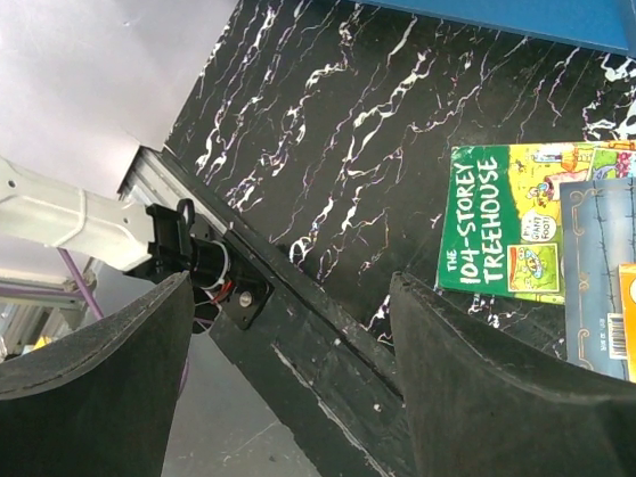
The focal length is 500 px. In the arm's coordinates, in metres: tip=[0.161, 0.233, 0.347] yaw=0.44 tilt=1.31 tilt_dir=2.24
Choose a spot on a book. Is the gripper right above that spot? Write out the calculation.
Book: at (502, 245)
Spot straight below the gripper: (556, 350)
Offset right in the image ≈ -0.021 m
Offset up in the image ≈ 0.086 m
Image right, in the arm's axes = (cos(yaw), sin(yaw)) = (cos(0.44), sin(0.44)) = (0.905, 0.426)
Image up, in the arm's axes = (-sin(yaw), cos(yaw)) = (-0.426, 0.905)
Move = offset right × image right + offset up × image up = -0.021 × (0.905, 0.426) + 0.086 × (-0.426, 0.905) = (-0.056, 0.069) m
Target = tip + move = (0.161, 0.233) + (-0.056, 0.069) = (0.105, 0.302) m
Distance to move = √((-0.056)² + 0.069²) = 0.089 m
Lined up (within 0.02 m)? 0.089 ≥ 0.02, so no
